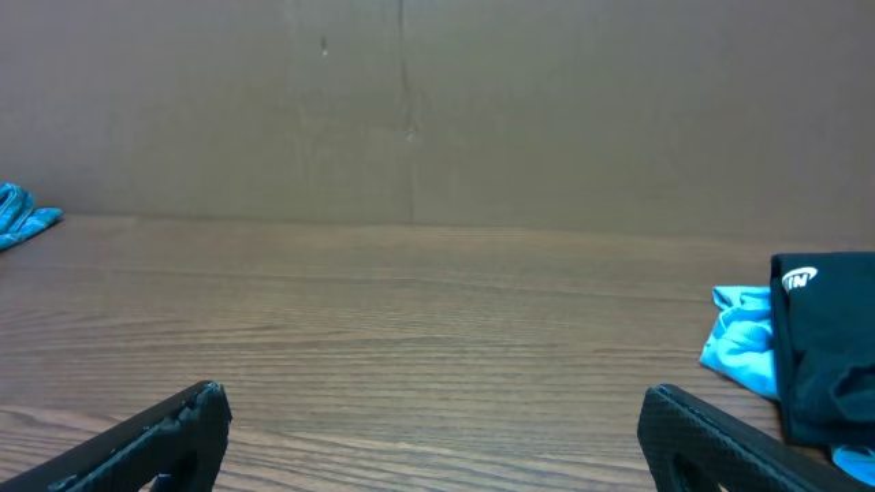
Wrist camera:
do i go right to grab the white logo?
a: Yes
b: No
a: Yes
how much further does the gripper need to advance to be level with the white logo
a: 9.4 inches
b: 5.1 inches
a: 9.4 inches
